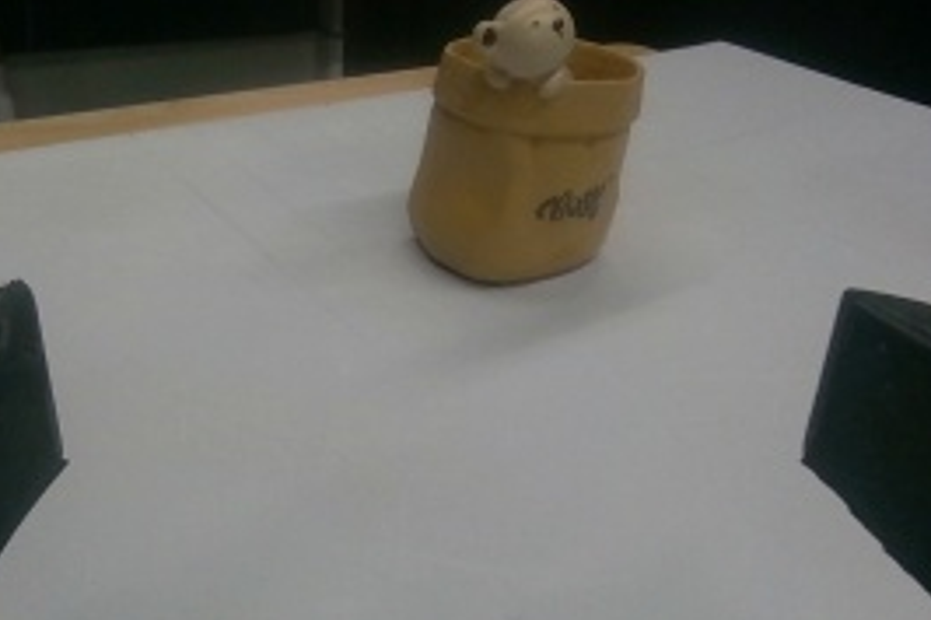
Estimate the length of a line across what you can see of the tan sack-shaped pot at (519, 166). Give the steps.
True size: about 7.4 cm
Edge pixels: (429, 140), (617, 181)
Apparent size = sqrt((617 - 429)^2 + (181 - 140)^2) = 192 px
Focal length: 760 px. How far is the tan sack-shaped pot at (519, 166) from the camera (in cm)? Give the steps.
Depth = focal length * true size / apparent size = 760 * 7.4 / 192 = 29.3 cm
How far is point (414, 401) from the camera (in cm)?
23.8
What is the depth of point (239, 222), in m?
0.328
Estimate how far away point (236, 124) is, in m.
0.425
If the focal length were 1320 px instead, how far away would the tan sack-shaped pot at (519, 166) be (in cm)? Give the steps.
Depth = focal length * true size / apparent size = 1320 * 7.4 / 192 = 50.9 cm
